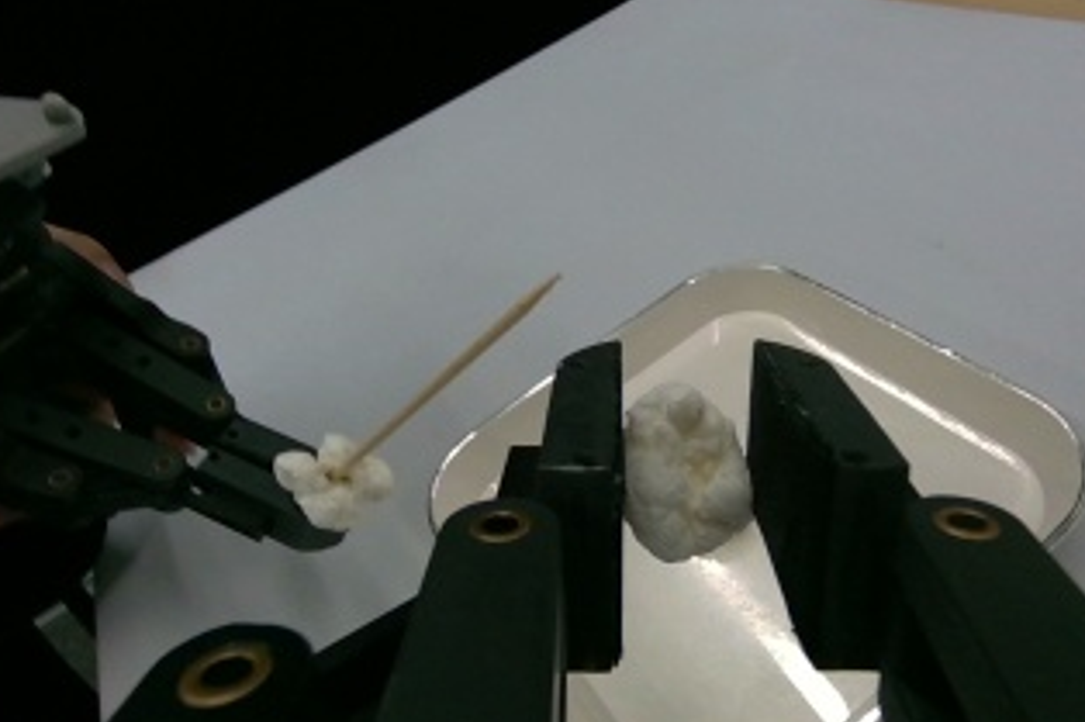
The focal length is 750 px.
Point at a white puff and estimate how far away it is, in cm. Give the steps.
Location: (689, 485)
Opposite edges: (689, 388), (689, 554)
Apparent size = 554 - 388 = 166 px
True size: about 2.1 cm
Distance = focal length * true size / apparent size = 750 * 2.1 / 166 = 9.5 cm
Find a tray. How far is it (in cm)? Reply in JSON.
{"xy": [713, 699], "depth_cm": 18.5}
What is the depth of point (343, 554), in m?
0.259
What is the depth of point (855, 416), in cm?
8.2
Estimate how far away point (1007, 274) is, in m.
0.262
